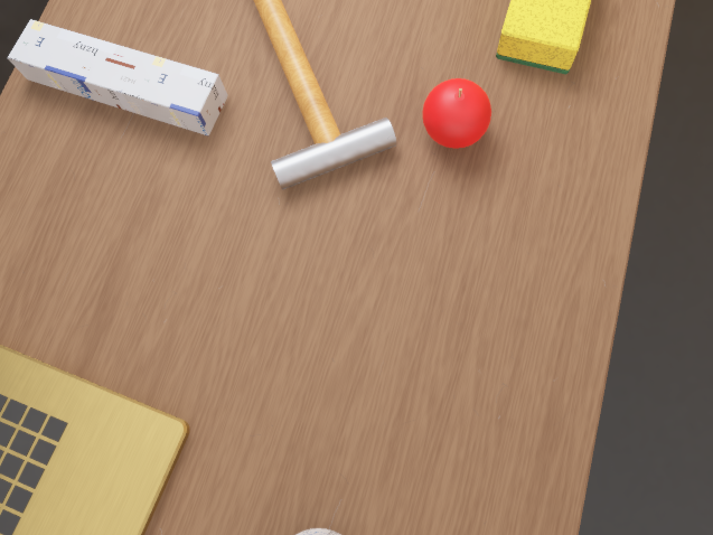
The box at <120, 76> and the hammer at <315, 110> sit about 18.1 cm from each other.
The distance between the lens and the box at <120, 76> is 59.1 cm.
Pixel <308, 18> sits 64.2 cm from the camera.
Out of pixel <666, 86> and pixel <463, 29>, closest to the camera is pixel <463, 29>.
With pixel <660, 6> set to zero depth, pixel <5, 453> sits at -10.4 cm.
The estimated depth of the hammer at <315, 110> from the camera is 58.0 cm.
